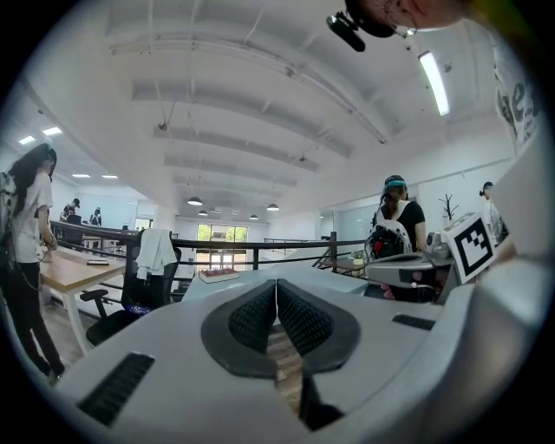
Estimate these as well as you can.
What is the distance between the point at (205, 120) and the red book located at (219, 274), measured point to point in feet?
10.9 feet
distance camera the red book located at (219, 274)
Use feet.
2.8 feet
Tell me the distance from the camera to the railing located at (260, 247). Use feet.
4.8 feet
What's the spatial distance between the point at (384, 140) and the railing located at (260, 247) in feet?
12.1 feet
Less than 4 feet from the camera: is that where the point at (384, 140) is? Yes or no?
No
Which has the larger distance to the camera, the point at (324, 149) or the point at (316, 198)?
The point at (316, 198)
